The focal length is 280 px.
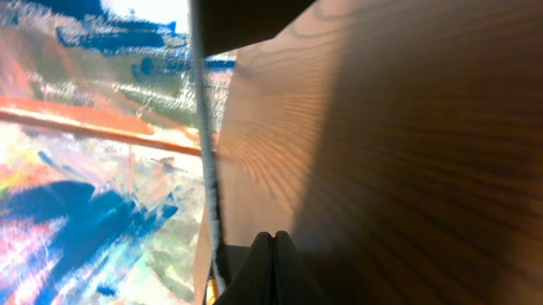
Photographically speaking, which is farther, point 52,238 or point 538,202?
point 52,238

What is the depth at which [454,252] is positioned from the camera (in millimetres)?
130

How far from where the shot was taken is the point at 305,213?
0.276 meters

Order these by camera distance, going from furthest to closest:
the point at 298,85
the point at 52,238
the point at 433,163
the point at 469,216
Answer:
1. the point at 52,238
2. the point at 298,85
3. the point at 433,163
4. the point at 469,216

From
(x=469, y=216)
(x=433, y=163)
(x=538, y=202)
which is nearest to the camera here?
(x=538, y=202)

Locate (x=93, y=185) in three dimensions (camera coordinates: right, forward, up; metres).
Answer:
(-0.565, 0.881, -0.112)

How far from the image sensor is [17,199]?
0.828m

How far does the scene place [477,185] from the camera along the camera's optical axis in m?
0.126

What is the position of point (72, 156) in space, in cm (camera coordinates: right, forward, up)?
(-61.0, 84.7, -1.6)

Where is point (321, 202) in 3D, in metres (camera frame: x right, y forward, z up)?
(0.048, 0.250, -0.047)

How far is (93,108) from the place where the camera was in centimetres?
83.7

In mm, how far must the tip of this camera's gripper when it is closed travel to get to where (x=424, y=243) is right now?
99

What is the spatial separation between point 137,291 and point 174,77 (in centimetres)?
77.4

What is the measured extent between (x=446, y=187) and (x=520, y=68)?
6.2cm

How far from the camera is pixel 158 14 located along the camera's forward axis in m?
0.836

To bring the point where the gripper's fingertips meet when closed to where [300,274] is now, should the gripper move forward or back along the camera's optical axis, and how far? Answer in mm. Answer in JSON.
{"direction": "back", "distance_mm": 31}

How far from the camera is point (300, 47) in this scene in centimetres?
36.8

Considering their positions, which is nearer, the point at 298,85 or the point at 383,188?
the point at 383,188

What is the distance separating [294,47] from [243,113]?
0.892ft

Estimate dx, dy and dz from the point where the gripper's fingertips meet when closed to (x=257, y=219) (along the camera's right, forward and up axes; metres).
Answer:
(-0.017, 0.312, -0.066)

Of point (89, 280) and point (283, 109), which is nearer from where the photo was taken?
point (283, 109)

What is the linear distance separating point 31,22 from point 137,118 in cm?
36.9

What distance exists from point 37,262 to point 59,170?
313 millimetres

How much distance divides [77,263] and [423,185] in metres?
1.111

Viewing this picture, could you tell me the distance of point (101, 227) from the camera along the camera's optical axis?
0.914 metres

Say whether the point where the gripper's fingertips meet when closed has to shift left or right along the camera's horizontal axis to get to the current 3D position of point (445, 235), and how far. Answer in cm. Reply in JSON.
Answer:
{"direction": "right", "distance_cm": 8.8}

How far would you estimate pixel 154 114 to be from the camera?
88.9cm
